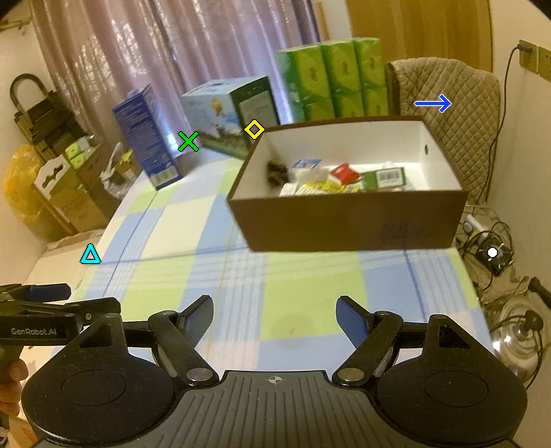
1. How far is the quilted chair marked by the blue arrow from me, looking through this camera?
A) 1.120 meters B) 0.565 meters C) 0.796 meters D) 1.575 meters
B
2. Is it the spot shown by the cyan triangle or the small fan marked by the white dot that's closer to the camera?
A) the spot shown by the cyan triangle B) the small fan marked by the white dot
B
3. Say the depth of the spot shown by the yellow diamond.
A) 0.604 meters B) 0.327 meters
A
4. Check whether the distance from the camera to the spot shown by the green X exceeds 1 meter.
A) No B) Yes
B
